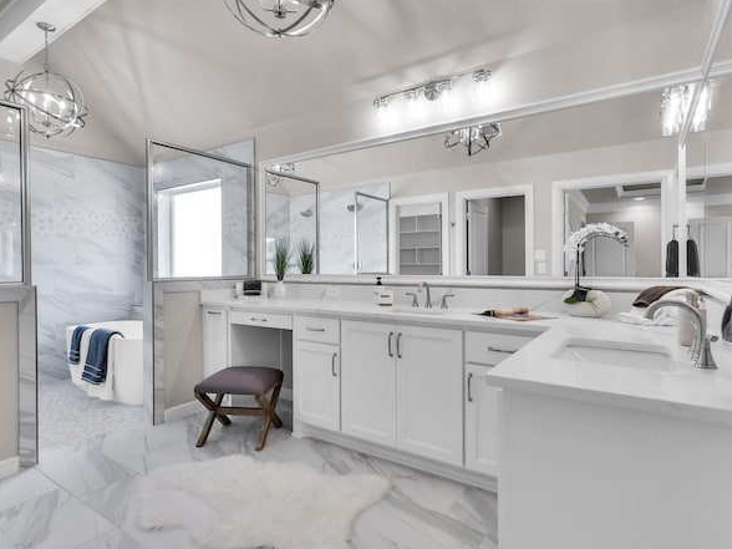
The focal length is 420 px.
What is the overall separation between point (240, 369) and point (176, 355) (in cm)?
69

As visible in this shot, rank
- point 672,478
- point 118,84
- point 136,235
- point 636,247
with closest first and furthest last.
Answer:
point 672,478 → point 636,247 → point 118,84 → point 136,235

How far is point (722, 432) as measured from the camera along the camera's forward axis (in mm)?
765

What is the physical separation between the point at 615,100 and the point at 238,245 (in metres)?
2.98

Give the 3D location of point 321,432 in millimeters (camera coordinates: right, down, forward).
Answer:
(-279, 995, 2623)

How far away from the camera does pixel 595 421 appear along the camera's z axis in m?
0.88

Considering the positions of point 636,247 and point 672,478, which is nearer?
point 672,478

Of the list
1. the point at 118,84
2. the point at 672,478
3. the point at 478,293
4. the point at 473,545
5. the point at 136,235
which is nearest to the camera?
the point at 672,478

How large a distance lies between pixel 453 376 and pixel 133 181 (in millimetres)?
4628

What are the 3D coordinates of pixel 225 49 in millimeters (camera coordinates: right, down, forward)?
(-1080, -1738, 3178)

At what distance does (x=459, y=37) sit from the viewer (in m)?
2.46

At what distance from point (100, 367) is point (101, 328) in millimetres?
598

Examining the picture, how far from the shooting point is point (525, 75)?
7.75ft

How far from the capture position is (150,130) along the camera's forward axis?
4.43m

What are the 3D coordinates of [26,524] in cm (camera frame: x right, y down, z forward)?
(-144, 106, 176)

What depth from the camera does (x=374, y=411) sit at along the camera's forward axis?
232cm

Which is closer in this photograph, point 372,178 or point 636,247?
point 636,247

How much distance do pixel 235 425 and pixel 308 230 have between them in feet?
5.10

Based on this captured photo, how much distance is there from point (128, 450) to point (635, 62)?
3.51 meters

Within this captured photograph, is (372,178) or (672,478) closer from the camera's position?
(672,478)

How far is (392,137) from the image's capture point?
286cm

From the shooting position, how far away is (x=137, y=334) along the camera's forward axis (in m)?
4.43

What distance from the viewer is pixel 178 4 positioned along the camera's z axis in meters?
2.96
